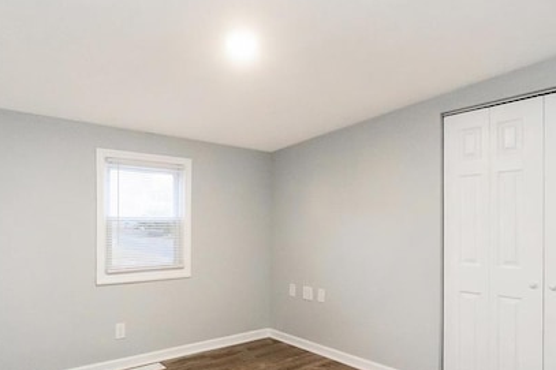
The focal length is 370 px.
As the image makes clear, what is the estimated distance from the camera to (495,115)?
2.82 m

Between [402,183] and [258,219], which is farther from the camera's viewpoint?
[258,219]

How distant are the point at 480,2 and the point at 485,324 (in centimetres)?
218

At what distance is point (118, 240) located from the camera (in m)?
3.57

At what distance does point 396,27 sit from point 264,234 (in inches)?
120

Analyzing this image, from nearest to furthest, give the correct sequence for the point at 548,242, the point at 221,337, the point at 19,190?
1. the point at 548,242
2. the point at 19,190
3. the point at 221,337

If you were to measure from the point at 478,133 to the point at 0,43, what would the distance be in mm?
3228

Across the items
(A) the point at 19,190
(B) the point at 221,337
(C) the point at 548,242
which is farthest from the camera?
(B) the point at 221,337

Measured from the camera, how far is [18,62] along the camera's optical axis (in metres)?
2.37

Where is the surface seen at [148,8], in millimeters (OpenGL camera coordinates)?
(-639, 852, -1897)

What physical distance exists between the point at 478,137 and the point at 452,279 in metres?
1.13

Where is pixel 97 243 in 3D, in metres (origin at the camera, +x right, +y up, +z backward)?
(-1.70, -0.57, -3.40)

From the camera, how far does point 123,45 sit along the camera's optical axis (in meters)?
2.22

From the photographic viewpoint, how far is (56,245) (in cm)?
320

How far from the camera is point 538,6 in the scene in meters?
1.96

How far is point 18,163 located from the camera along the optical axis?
3118mm

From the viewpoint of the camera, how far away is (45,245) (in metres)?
3.15

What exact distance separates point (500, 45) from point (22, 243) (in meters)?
3.83

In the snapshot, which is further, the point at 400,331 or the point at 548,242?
the point at 400,331

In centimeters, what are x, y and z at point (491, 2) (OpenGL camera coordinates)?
(105, 89, -192)

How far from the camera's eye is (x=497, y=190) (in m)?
2.73

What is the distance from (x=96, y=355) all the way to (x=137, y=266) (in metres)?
0.89

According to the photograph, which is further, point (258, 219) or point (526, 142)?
point (258, 219)
